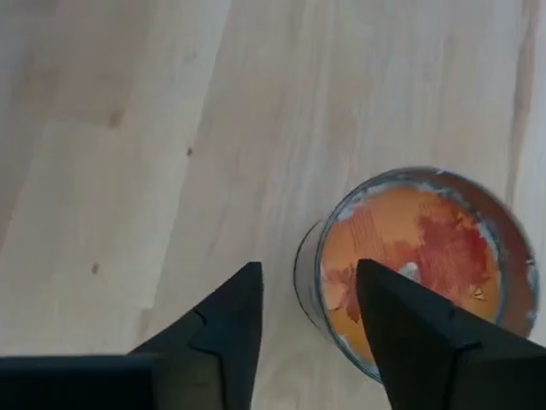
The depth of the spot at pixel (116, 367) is 0.03 m.
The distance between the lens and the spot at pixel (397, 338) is 0.08 m.
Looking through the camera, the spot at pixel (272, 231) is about 0.21 m away.
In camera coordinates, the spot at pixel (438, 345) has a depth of 0.06 m.
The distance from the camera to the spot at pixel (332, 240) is 0.13 m.
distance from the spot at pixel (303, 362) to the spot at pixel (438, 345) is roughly 0.15 m
